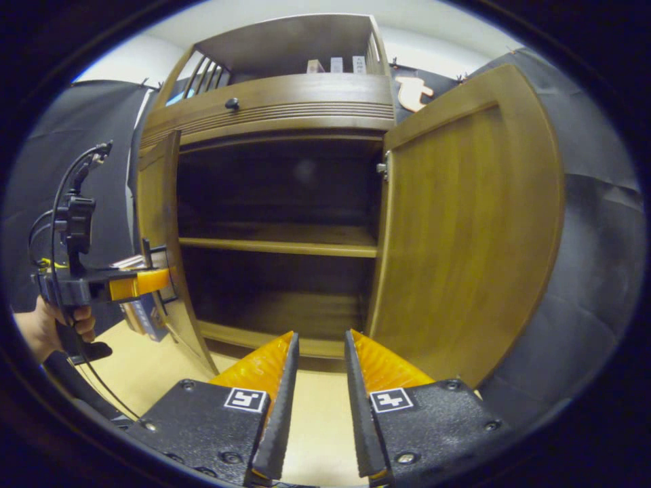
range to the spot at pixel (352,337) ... 13 cm
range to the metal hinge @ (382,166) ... 31 cm
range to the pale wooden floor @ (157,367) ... 41 cm
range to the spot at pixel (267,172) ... 61 cm
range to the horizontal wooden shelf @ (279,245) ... 37 cm
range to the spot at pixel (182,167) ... 48 cm
